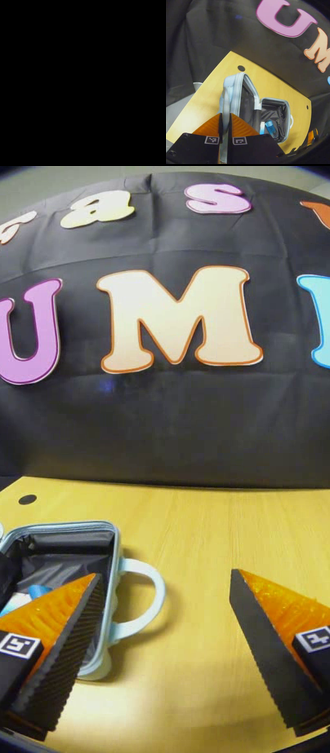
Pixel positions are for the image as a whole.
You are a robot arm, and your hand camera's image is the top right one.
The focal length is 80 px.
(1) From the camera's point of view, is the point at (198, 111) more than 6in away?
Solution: Yes.
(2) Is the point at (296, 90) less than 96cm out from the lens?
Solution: Yes.
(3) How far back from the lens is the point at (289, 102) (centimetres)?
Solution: 59.7cm.
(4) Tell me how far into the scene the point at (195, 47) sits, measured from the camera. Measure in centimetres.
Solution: 52.2cm.
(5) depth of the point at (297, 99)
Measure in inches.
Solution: 27.0in.
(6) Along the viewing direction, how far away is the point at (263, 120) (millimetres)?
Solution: 395mm.
